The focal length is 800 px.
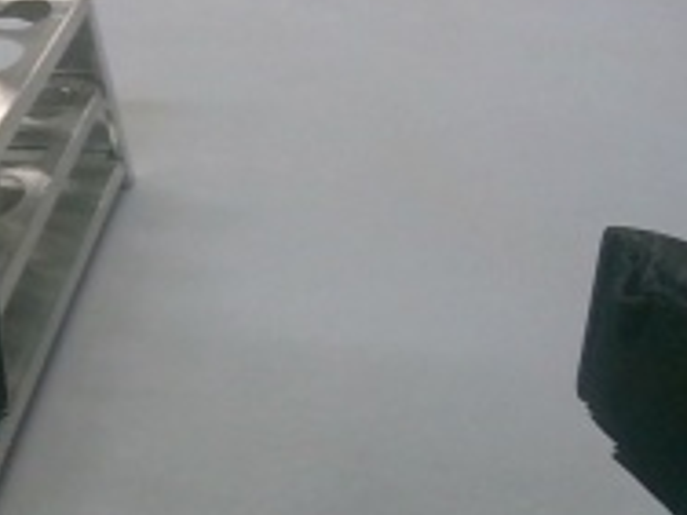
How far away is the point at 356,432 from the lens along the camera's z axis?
210 mm

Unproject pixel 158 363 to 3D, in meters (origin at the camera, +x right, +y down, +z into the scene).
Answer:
(-0.054, 0.031, 0.225)

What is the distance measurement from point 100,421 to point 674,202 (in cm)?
19.3

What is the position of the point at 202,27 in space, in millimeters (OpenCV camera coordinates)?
(-65, -105, 363)

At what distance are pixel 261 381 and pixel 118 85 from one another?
0.168 m

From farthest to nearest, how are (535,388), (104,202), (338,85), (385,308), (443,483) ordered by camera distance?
(338,85), (104,202), (385,308), (535,388), (443,483)

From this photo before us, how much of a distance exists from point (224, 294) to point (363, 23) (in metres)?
0.170

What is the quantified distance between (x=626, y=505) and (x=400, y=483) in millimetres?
53

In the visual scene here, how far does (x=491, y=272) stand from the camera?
0.252 m

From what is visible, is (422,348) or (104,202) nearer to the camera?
(422,348)

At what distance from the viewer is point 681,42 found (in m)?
0.343

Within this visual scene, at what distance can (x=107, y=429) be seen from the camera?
0.682 feet

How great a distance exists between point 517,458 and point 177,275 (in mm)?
115

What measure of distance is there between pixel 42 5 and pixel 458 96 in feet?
0.531

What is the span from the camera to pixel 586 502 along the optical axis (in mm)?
197

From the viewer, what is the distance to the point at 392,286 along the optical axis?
248 millimetres

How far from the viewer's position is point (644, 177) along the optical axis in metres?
0.282

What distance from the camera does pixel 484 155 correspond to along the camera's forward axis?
29.3cm

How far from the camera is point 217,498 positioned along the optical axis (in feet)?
0.639

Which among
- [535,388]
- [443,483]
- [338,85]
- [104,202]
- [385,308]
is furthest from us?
[338,85]

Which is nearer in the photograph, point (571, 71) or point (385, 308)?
point (385, 308)

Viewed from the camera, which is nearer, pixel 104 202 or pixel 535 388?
pixel 535 388

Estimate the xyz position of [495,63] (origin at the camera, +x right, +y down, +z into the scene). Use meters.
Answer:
(0.060, -0.078, 0.335)
